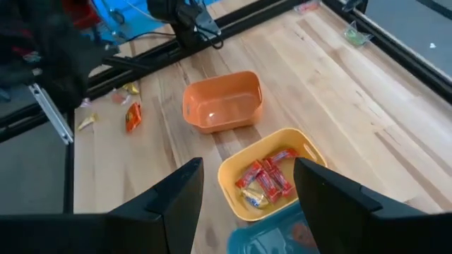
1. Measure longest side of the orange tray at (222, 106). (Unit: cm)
Approximately 16.8 centimeters.
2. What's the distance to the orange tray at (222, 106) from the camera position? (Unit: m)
Approximately 0.509 meters.
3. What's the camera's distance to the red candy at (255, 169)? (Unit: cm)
Approximately 40.1 centimeters.
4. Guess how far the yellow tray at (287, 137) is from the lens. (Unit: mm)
Approximately 393 millimeters.
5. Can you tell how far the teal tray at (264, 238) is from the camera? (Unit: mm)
Approximately 353 millimeters.
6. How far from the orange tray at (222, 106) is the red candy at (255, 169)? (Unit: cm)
Approximately 17.2 centimeters.
